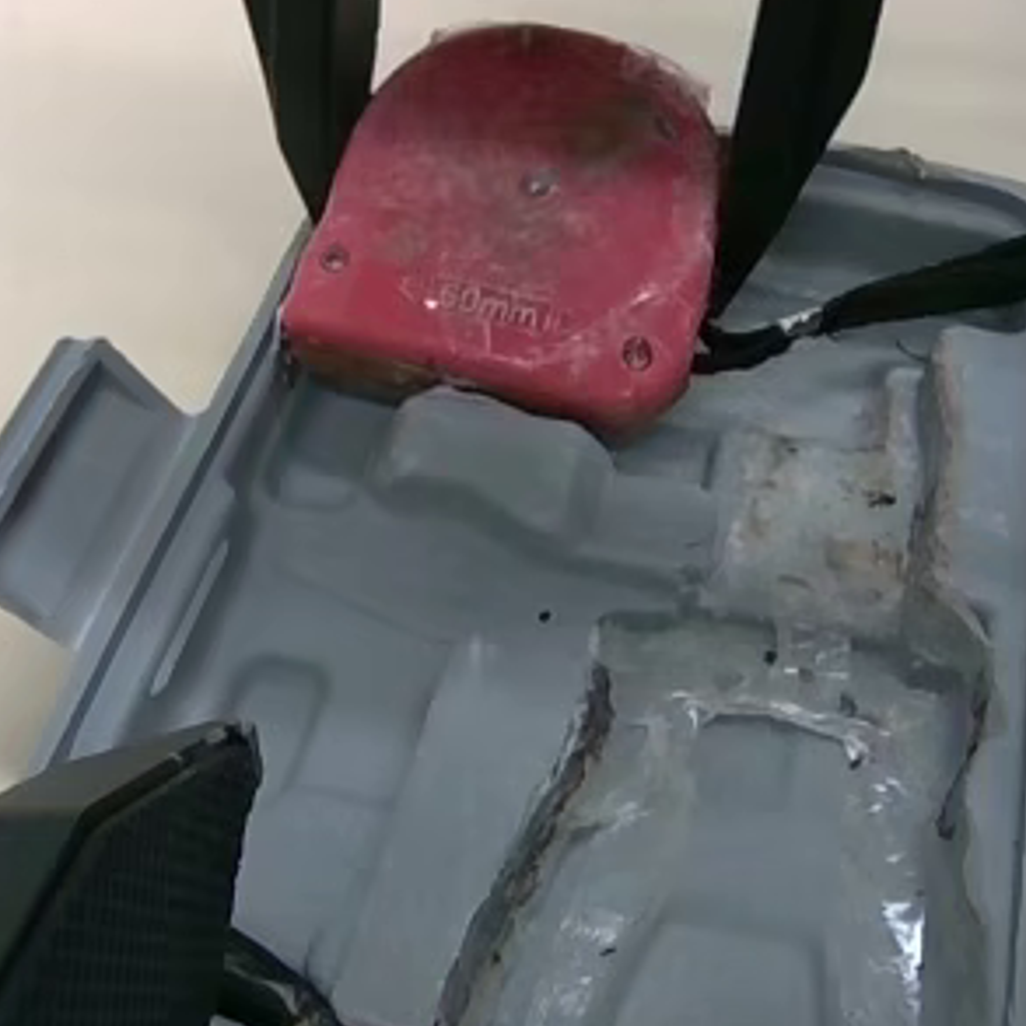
The camera sees the tape measure at a depth of 20 cm.
The width of the tape measure is 6 cm.
